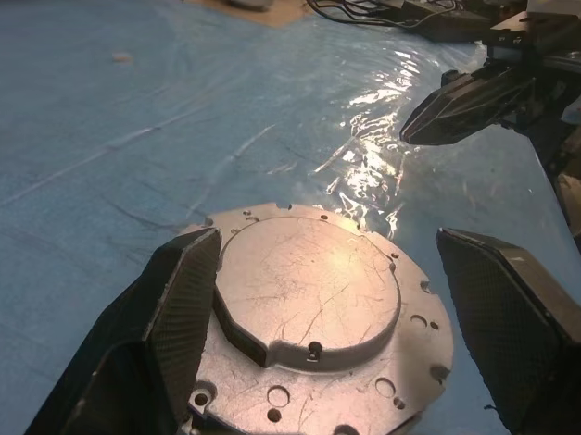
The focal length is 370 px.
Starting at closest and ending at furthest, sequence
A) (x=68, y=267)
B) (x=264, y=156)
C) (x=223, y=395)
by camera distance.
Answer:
(x=223, y=395) < (x=68, y=267) < (x=264, y=156)

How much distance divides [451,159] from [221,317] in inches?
10.92

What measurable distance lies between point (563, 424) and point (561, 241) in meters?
0.238

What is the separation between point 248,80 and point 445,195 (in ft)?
0.695

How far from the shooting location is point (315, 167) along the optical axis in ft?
0.832

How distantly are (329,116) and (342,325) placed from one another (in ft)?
0.856

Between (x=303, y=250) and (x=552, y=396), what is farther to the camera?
(x=303, y=250)

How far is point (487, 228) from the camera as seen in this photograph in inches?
9.51

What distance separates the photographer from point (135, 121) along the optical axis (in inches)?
9.99

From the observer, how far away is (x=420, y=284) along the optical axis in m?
0.124

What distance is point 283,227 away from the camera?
12.5 centimetres

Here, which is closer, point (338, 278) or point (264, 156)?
point (338, 278)

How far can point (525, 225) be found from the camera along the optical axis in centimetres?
25.5

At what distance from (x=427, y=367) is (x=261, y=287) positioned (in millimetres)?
51

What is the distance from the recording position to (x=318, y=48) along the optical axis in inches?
19.26

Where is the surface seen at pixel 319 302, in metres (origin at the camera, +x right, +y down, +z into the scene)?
(0.008, 0.023, 0.100)

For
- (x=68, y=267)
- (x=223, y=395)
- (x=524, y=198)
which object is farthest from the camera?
(x=524, y=198)

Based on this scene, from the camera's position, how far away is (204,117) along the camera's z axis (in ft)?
0.909

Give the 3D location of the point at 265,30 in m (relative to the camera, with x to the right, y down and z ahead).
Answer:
(-0.035, -0.264, 0.510)

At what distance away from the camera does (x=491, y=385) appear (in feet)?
0.248

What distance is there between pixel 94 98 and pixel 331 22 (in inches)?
19.49

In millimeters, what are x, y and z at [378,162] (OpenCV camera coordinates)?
(67, -42, 279)

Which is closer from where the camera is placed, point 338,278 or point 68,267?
point 338,278
